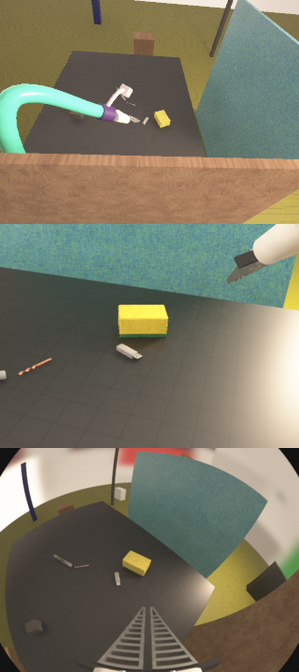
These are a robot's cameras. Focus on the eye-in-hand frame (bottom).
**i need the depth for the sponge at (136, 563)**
Approximately 0.361 m

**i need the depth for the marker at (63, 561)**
Approximately 0.327 m

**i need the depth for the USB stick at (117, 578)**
Approximately 0.344 m

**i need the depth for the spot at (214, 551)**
Approximately 0.632 m

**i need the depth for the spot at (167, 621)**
Approximately 0.292 m

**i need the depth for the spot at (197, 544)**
Approximately 0.712 m

